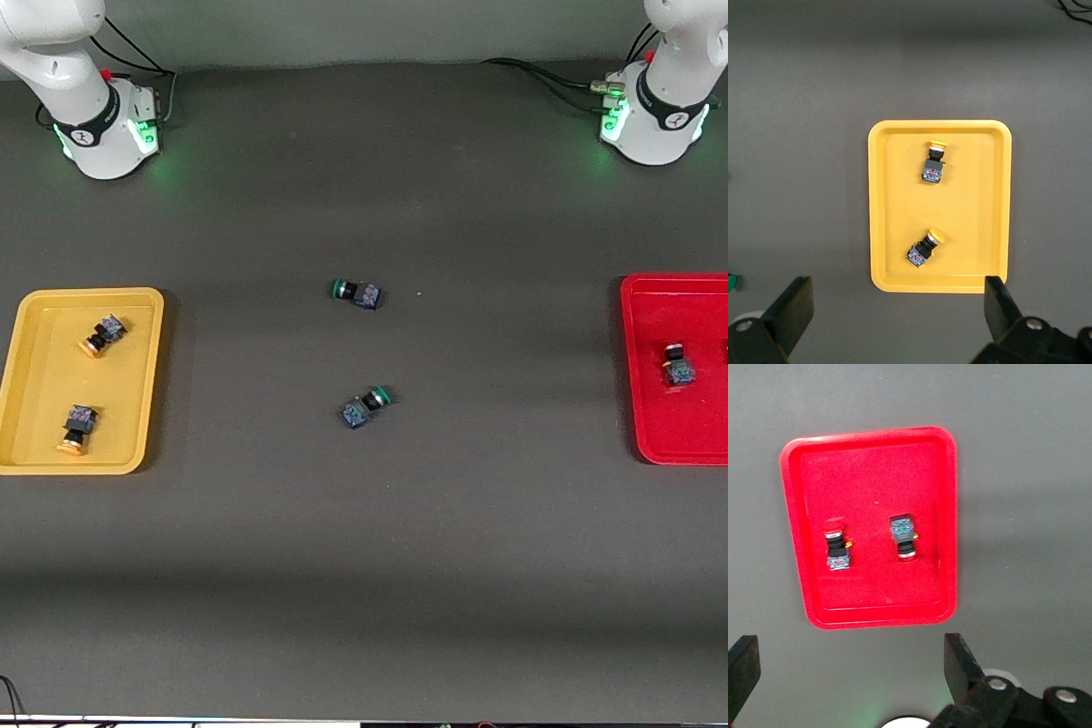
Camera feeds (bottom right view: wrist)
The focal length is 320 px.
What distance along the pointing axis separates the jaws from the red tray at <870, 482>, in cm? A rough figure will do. 36cm.
